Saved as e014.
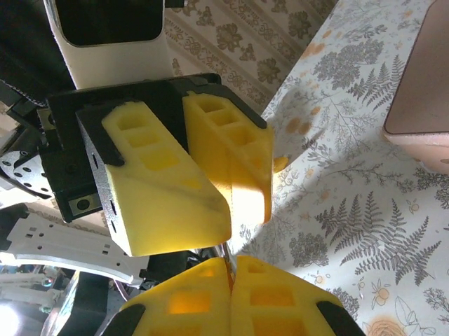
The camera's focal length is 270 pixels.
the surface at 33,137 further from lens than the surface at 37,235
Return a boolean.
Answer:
False
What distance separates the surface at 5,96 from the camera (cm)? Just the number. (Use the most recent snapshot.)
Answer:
18.5
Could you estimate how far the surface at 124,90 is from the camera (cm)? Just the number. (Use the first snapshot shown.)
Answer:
12.5
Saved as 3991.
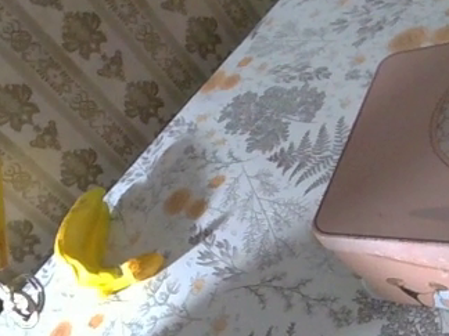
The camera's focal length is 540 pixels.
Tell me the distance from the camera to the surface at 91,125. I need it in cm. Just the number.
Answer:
79.2
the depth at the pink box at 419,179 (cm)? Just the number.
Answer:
35.1
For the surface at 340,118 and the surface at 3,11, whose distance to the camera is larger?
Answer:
surface at 3,11
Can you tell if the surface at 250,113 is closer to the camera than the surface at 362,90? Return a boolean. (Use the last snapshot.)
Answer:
False
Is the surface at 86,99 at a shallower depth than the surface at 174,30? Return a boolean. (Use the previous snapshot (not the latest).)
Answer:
True
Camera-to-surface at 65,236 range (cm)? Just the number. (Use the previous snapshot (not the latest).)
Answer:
40.4
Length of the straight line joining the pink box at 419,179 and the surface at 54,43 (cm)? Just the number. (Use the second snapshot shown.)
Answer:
55.4
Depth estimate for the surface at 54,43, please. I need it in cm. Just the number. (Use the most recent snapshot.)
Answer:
73.4
